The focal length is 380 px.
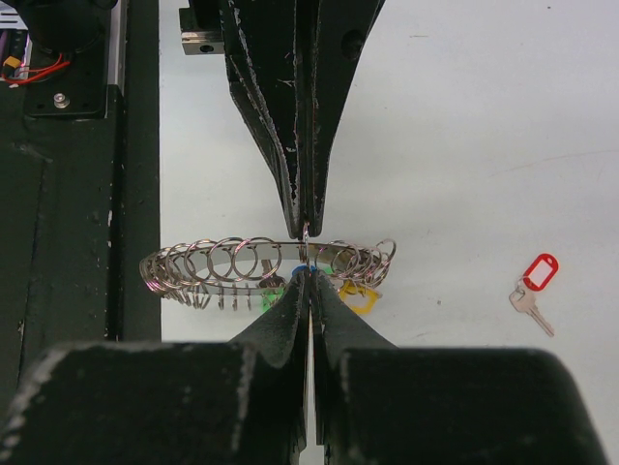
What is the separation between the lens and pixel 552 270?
1.225 feet

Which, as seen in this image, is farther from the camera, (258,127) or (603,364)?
(603,364)

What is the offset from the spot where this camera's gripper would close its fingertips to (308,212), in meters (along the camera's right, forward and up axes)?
(-0.001, 0.010, 0.026)

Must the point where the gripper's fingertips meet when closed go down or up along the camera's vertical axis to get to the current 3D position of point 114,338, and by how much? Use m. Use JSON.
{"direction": "down", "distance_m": 0.069}

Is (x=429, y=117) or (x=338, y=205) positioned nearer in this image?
(x=338, y=205)

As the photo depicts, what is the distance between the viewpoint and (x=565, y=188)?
41.3 cm

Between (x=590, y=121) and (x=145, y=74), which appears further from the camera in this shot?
(x=590, y=121)

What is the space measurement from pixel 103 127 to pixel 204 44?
0.261 metres

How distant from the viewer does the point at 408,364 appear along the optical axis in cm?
3.3

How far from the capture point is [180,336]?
1.035 ft

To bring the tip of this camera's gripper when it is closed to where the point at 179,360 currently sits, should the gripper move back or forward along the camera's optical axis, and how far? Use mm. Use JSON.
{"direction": "back", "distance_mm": 116}

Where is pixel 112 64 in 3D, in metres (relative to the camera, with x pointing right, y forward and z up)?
(-0.212, 0.393, 0.179)

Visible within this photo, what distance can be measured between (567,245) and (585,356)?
0.359 feet

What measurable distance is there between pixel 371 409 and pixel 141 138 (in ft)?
1.329

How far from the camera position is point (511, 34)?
0.486 m

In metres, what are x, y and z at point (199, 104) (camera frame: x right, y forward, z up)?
(-0.120, 0.395, 0.137)

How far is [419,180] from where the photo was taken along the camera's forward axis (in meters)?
0.393

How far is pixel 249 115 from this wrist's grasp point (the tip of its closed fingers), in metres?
0.067

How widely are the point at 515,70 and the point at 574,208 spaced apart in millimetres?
189

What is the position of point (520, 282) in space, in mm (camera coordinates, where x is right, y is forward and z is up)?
(202, 366, -46)

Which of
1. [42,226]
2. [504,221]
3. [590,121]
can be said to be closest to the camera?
[42,226]

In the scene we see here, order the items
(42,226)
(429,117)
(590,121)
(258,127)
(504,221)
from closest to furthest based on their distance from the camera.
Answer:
(258,127) < (42,226) < (504,221) < (429,117) < (590,121)

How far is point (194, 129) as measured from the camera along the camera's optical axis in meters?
0.384

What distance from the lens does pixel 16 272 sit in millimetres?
313

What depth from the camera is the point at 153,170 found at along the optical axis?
0.366m

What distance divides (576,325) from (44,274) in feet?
1.590

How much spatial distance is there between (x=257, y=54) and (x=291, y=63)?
11mm
